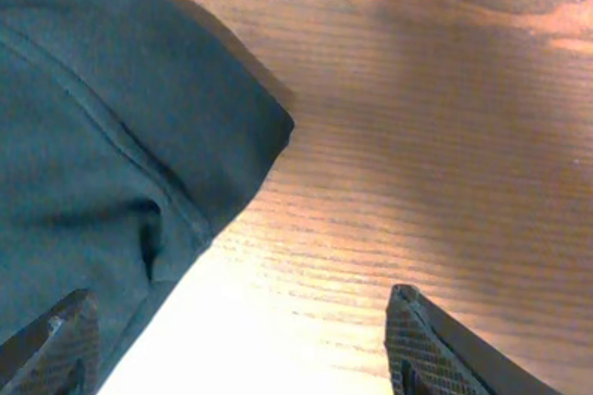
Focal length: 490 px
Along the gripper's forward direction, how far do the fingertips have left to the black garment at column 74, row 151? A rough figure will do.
12 cm.

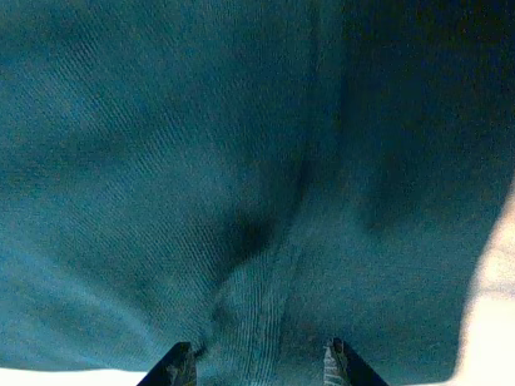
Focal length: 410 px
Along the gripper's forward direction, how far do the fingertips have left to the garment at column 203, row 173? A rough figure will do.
6 cm.

